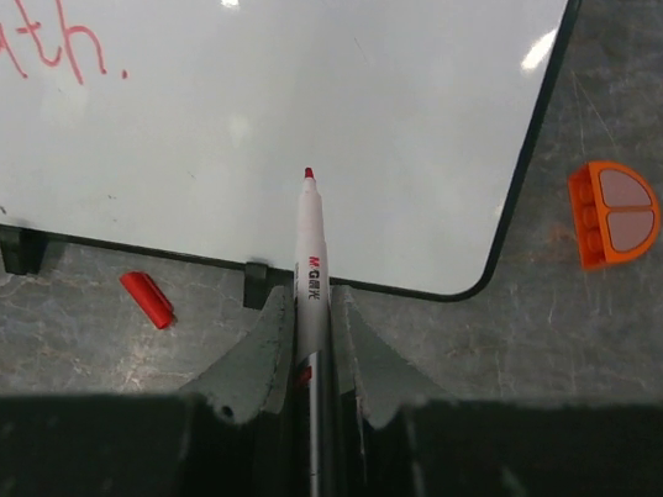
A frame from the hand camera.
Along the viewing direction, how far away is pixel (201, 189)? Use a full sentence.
Pixel (201, 189) is at a depth of 0.292 metres.

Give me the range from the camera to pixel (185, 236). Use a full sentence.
The camera is separated from pixel (185, 236) by 0.311 metres.

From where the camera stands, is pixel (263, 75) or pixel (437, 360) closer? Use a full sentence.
Between pixel (263, 75) and pixel (437, 360), the one more in the foreground is pixel (263, 75).

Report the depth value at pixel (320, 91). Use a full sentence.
The estimated depth of pixel (320, 91) from the camera is 0.253 metres.

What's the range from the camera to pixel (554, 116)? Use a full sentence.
The distance from the camera to pixel (554, 116) is 0.367 metres.

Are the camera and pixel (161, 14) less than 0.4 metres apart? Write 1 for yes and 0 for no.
1

